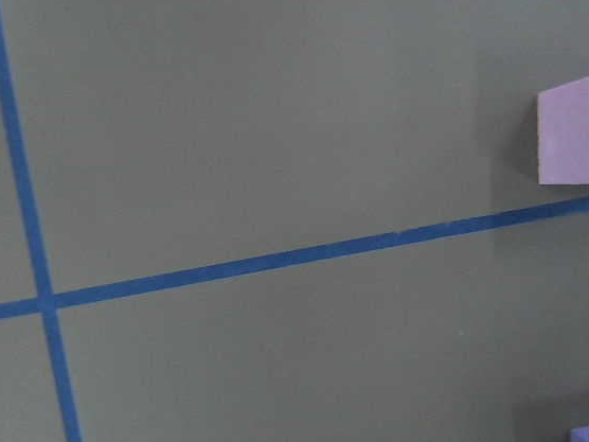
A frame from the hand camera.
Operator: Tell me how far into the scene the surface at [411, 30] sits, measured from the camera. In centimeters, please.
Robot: 32.2 cm
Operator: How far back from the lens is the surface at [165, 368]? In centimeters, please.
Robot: 33.0 cm
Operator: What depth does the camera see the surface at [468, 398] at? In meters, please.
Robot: 0.345 m
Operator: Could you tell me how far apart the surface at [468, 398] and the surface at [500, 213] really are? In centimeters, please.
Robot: 12.9 cm
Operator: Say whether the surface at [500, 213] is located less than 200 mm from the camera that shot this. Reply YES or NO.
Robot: NO
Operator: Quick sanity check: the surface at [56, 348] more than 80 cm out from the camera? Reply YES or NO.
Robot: NO
